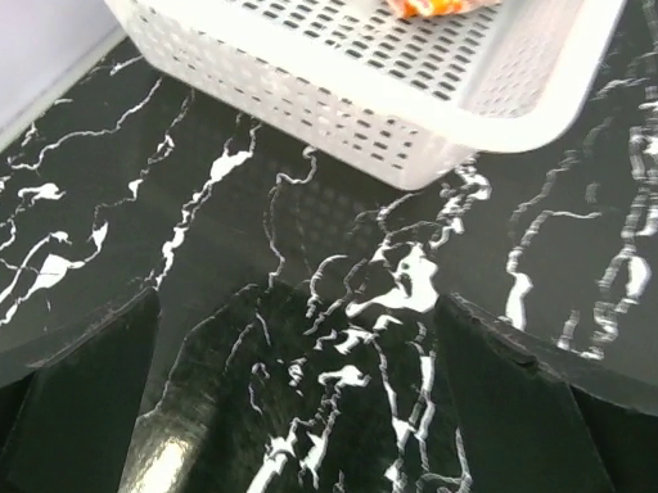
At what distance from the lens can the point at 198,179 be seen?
0.925ft

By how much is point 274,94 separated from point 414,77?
11.9 cm

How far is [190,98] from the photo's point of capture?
1.006 feet

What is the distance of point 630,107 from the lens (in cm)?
35.0

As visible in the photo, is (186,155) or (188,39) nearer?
(188,39)

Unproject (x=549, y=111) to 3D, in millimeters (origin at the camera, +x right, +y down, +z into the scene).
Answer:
(83, -51, 193)

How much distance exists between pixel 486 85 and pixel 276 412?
23.1 centimetres

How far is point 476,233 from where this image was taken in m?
0.289

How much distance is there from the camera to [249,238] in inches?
10.63

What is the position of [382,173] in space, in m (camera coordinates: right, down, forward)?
(0.028, -0.039, 0.271)

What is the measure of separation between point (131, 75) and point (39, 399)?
27.5 centimetres

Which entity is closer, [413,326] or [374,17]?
[413,326]

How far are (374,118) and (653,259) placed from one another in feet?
0.641

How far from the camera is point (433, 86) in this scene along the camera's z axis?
327 mm

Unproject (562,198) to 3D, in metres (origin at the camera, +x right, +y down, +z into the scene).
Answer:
(0.140, -0.029, 0.308)

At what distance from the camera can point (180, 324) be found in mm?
245

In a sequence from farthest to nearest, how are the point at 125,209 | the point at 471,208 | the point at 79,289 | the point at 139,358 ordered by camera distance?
the point at 471,208, the point at 125,209, the point at 79,289, the point at 139,358

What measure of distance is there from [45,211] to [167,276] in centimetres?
7.8

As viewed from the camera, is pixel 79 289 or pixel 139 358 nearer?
pixel 139 358

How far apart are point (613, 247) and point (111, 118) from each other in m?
0.305

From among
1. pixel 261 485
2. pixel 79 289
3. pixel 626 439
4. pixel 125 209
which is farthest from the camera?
pixel 125 209

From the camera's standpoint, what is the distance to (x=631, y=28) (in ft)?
1.270

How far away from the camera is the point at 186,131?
0.296 meters
